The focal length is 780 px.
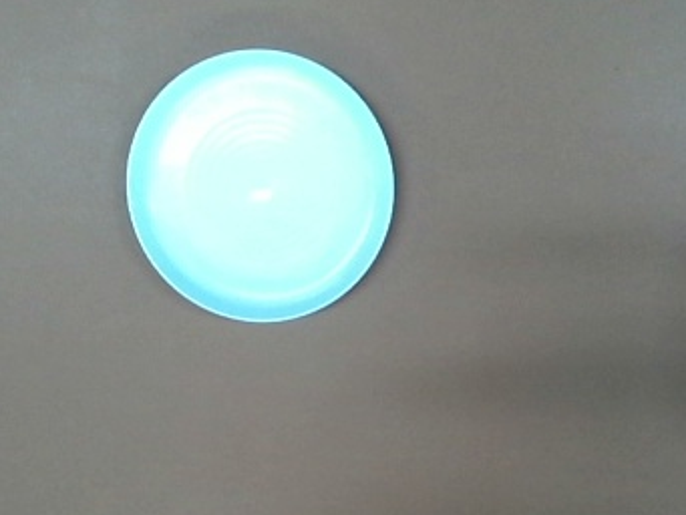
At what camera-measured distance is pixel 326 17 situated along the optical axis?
1.820ft

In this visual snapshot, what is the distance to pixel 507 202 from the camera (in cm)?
56.2

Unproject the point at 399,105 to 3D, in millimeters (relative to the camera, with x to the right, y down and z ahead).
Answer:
(39, -104, 558)

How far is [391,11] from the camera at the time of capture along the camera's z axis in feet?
1.81

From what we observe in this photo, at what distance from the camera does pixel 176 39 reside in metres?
0.56

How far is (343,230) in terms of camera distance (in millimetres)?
562

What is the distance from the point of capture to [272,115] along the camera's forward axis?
55.8 centimetres

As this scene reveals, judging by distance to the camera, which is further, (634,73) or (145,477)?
(145,477)

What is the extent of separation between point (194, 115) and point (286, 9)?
96mm

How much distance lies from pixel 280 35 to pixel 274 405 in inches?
10.44

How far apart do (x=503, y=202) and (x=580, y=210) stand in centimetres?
5.5

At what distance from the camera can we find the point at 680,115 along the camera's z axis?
55.1cm

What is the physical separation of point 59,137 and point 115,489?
26.8cm

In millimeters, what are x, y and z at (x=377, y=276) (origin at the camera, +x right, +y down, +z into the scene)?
(25, 15, 571)

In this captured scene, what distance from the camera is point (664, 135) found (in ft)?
1.81

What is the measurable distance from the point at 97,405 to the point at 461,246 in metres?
0.30

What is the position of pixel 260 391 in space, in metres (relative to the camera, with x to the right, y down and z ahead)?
(-0.062, 0.102, 0.584)

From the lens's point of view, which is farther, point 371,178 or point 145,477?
point 145,477

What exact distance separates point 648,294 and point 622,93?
0.471ft

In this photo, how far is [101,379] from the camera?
588mm
